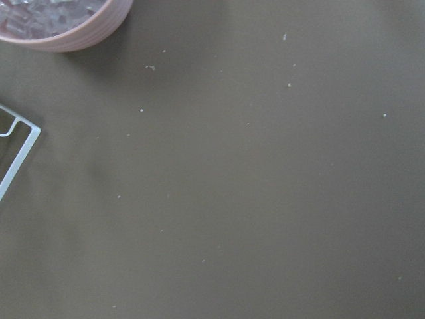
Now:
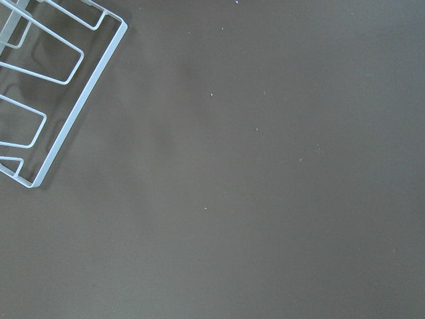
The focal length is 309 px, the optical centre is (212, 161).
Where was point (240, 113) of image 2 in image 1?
[144, 214]
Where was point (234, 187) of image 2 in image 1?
[137, 285]
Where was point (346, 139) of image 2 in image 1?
[242, 241]
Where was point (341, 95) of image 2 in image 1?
[237, 199]
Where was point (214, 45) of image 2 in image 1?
[121, 149]
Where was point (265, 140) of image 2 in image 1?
[167, 241]
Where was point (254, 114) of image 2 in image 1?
[156, 216]
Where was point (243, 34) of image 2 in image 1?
[147, 139]
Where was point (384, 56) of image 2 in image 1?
[277, 163]
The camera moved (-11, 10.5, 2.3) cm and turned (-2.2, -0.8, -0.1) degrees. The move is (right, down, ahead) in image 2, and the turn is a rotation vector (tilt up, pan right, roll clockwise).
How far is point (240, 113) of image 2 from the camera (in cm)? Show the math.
In image 1: (144, 214)
Lens distortion: small
Corrected for the turn = (144, 214) rotated by (2.2, 0.8, 0.1) degrees = (149, 202)
Disparity in x = 149 - 240 = -91 px
Pixels from centre = 149 - 212 = -63 px
Depth = (focal length * move right - pixels from centre * move ahead) / disparity = (309 * (-11) - (-63) * 2.3) / (-91) = (-3399 - (-144.9)) / (-91) = -3254.1 / (-91) = 35.8 cm
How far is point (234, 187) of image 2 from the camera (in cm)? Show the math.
In image 1: (137, 285)
Lens distortion: small
Corrected for the turn = (137, 285) rotated by (2.2, 0.8, 0.1) degrees = (142, 271)
Disparity in x = 142 - 234 = -92 px
Pixels from centre = 142 - 212 = -70 px
Depth = (focal length * move right - pixels from centre * move ahead) / disparity = (309 * (-11) - (-70) * 2.3) / (-92) = (-3399 - (-161)) / (-92) = -3238 / (-92) = 35.2 cm
